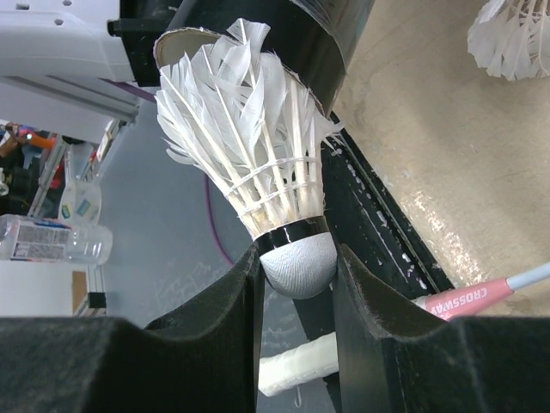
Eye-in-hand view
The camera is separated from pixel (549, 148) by 0.20 m.
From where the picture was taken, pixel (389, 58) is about 0.29 m away.
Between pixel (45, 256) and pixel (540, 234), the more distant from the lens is pixel (45, 256).
